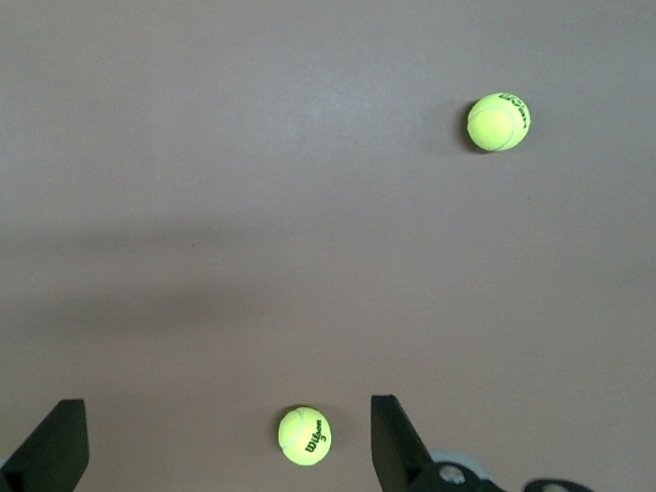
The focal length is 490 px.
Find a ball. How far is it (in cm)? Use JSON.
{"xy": [499, 120], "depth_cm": 54.5}
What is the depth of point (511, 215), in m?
0.61
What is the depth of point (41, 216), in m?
0.60
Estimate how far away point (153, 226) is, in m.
0.61
